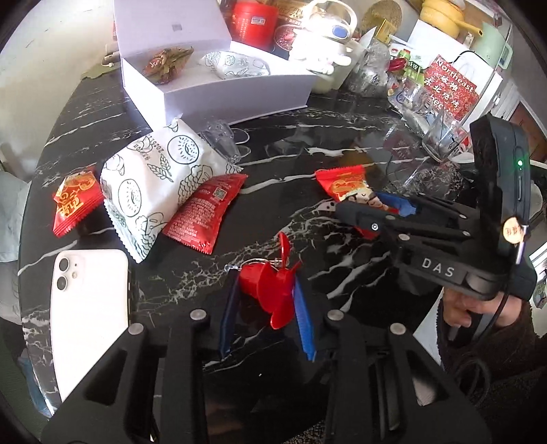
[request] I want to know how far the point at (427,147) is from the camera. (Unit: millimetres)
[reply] ~362 mm.
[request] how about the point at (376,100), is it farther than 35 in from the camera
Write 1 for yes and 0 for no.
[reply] 0
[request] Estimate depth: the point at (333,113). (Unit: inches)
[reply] ~12.1 in.
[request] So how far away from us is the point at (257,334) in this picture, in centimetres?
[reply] ~11.7 cm.
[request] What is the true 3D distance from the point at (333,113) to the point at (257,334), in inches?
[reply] ~13.1 in.
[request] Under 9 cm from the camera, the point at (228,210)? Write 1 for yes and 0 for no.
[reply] 0
